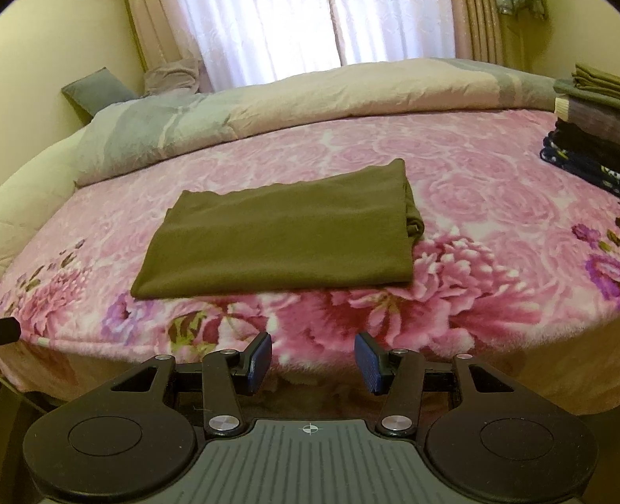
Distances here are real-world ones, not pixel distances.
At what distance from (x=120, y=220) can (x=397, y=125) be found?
2.337ft

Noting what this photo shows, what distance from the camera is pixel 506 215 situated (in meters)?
0.33

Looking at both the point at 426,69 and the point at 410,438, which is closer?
the point at 410,438

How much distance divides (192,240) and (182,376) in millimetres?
328

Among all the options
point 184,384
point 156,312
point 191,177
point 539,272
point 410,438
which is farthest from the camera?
point 191,177

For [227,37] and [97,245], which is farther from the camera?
[227,37]

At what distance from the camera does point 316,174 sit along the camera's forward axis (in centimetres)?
52.7

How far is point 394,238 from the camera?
0.30 m

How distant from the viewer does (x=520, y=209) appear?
1.102 feet

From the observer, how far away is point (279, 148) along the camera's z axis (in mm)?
698

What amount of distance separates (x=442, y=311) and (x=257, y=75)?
191.5 cm

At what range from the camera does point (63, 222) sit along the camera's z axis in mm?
743

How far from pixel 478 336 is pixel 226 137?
2.780 feet

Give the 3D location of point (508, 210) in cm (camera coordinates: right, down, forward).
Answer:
(27.4, -6.2, 34.0)

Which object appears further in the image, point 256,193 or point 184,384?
point 256,193

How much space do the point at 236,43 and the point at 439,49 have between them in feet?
4.18

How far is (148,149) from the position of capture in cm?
86.4

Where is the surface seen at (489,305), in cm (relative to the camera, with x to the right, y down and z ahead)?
(17.0, 4.8, 23.9)

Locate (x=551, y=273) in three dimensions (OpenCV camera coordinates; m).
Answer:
(0.265, 0.019, 0.243)

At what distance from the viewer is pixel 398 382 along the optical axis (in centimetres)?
7.4

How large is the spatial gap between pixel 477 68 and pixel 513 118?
0.29 m

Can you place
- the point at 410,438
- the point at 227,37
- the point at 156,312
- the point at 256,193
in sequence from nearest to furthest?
the point at 410,438
the point at 156,312
the point at 256,193
the point at 227,37

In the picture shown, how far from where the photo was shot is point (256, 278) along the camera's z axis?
1.043ft
